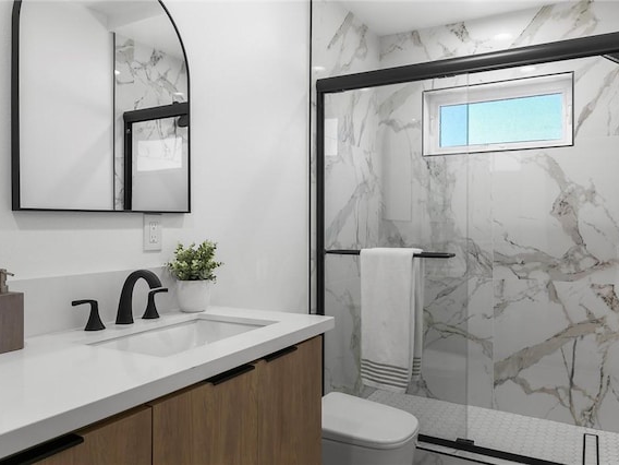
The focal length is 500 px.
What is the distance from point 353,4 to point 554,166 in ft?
4.76

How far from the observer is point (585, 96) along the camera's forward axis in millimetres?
2107

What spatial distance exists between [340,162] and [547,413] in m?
1.61

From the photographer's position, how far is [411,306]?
220 centimetres

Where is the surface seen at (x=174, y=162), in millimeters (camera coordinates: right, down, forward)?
(-461, -241, 1734)

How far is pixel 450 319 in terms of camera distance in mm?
2255

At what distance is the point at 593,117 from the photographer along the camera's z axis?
2.16m

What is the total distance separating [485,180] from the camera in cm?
221

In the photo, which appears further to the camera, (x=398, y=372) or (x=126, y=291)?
(x=398, y=372)

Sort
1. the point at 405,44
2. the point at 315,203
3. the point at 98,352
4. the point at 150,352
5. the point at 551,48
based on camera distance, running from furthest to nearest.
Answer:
the point at 405,44
the point at 315,203
the point at 551,48
the point at 150,352
the point at 98,352

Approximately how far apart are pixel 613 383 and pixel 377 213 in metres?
1.31

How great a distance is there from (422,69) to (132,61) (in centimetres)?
129

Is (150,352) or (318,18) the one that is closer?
(150,352)

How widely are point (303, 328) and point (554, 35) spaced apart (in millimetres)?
2333

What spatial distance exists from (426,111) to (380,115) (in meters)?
0.23

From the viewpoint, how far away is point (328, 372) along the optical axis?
8.37 ft

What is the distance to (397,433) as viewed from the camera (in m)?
1.85

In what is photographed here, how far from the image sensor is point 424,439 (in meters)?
2.35

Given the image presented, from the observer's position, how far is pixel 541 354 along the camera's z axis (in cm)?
244

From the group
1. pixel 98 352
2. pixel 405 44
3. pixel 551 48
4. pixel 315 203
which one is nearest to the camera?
pixel 98 352

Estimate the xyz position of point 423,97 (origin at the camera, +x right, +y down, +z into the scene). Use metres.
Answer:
(0.52, -0.62, 2.29)

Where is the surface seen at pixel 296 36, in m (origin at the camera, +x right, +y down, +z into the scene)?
(-0.06, -0.99, 2.53)

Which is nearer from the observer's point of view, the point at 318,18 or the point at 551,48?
the point at 551,48
